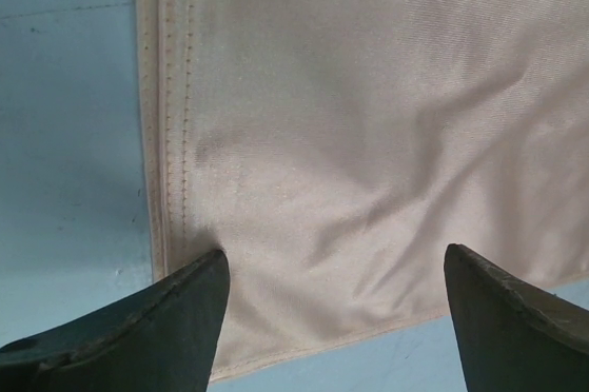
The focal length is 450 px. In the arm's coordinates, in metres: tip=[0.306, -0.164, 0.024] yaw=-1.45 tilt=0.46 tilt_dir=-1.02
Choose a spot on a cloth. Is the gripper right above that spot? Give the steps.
Cloth: at (503, 98)
Going straight down, the gripper lands at: (315, 226)
Gap right in the picture ≈ 0.072 m
Gap up in the picture ≈ 0.036 m
Picture right, in the arm's axes = (cos(yaw), sin(yaw)) = (cos(-1.45), sin(-1.45)) = (0.121, -0.993)
Picture up, in the arm's axes = (-sin(yaw), cos(yaw)) = (0.993, 0.121)
Move = gap right × picture right + gap up × picture up = 0.072 × (0.121, -0.993) + 0.036 × (0.993, 0.121) = (0.044, -0.067) m
Goal = tip + move = (0.306, -0.164) + (0.044, -0.067) = (0.350, -0.231) m
Length of the move = √(0.044² + (-0.067)²) = 0.080 m
Lined up (within 0.02 m)? 0.080 ≥ 0.02, so no
